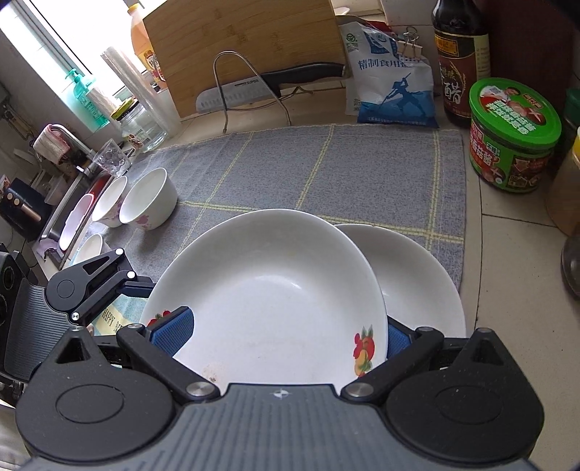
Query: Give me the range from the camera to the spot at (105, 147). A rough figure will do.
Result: 59 cm
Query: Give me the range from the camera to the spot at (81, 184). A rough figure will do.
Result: 100 cm
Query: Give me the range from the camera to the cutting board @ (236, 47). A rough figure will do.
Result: 34 cm
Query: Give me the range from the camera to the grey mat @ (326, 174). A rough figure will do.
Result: 31 cm
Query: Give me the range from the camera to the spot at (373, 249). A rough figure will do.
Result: 20 cm
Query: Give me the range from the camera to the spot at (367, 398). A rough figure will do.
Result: 5 cm
